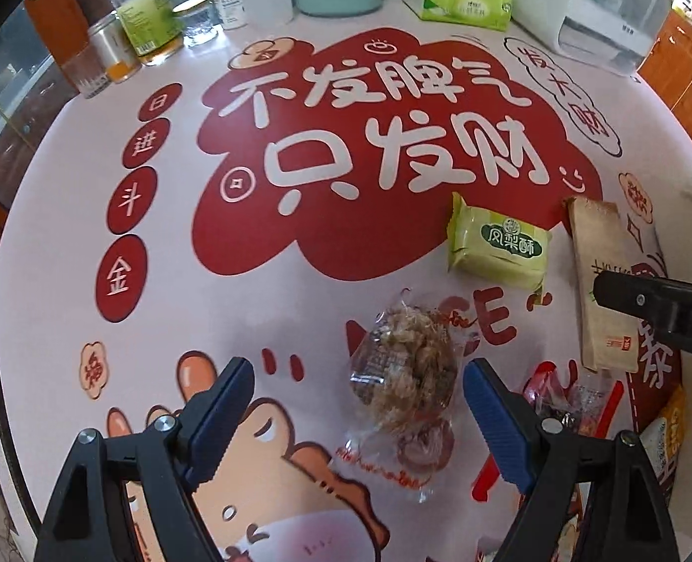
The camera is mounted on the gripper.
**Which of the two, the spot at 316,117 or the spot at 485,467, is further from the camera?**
spot at 316,117

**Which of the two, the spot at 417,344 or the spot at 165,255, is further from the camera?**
spot at 165,255

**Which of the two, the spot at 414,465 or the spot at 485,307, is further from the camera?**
spot at 485,307

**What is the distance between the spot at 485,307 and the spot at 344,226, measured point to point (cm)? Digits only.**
9.0

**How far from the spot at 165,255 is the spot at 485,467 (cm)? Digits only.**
22.3

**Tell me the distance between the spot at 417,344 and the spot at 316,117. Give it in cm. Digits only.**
17.8

